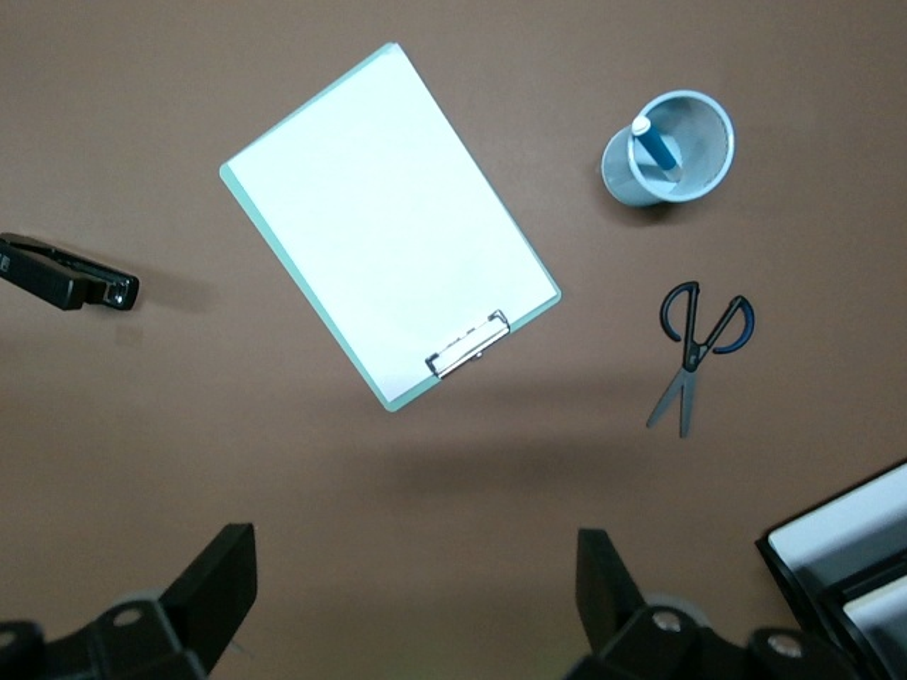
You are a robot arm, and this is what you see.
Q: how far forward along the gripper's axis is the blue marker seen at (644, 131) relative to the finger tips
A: 30.0 cm.
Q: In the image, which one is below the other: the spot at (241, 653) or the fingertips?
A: The spot at (241, 653).
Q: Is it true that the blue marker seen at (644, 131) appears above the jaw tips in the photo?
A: Yes.
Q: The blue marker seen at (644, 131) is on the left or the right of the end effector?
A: Right.
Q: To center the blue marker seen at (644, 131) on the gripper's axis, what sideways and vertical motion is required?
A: Right 16.5 cm / up 19.7 cm.
